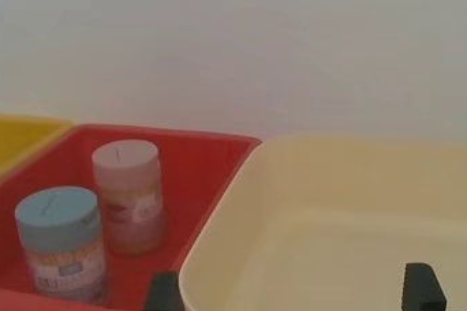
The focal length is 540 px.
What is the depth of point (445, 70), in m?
0.478
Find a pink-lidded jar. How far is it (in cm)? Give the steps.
Pixel: (124, 163)
Opposite edges: (123, 141), (138, 252)
Span in the image = √((138 - 123)² + (252 - 141)²) = 112 px
Physical span ≈ 8.7 cm
Distance = focal length × physical span / span in the image = 540 × 8.7 / 112 = 41.9 cm
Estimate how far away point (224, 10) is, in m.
0.494
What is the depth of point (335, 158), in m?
0.455
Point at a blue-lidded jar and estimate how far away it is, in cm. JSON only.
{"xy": [58, 217], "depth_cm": 31.7}
